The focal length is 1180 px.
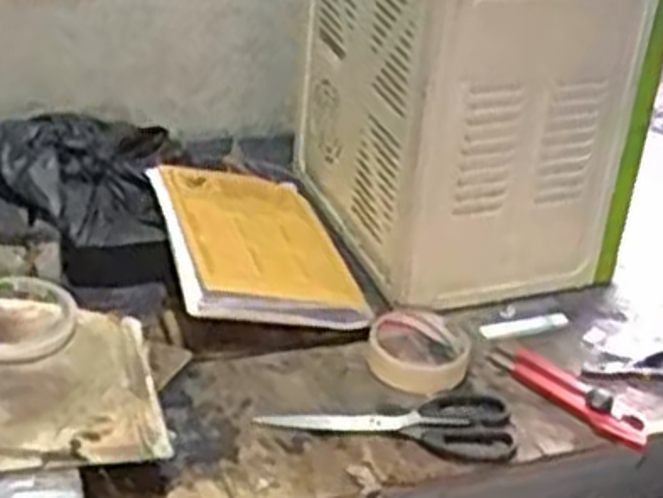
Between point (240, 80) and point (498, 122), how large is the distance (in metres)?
0.456

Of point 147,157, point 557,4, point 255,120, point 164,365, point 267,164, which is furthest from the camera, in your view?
point 255,120

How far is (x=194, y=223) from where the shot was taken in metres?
0.967

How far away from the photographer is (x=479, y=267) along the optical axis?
958mm

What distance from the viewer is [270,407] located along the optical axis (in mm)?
887

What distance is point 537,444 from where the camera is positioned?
2.842ft

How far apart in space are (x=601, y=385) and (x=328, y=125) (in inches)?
13.43

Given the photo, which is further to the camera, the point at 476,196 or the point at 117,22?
the point at 117,22

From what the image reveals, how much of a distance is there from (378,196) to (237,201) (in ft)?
0.423

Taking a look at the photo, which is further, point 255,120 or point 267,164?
point 255,120

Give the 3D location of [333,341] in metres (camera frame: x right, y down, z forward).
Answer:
(0.002, 0.073, 0.929)

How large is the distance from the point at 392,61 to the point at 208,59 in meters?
0.402

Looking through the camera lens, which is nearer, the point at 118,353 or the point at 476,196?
the point at 118,353

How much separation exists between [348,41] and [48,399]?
397 millimetres

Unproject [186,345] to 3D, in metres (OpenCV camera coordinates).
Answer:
(-0.111, 0.074, 0.917)

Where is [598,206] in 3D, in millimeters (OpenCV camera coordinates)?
(225, -36, 979)

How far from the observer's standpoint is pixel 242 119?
1297mm

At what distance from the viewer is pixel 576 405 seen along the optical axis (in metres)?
0.894

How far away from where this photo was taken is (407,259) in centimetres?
96.5

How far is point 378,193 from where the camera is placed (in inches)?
38.65

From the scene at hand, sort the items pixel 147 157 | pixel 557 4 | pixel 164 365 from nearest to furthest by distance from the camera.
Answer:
pixel 557 4, pixel 164 365, pixel 147 157

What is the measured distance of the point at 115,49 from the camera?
49.30 inches

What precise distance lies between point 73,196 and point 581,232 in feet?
1.403
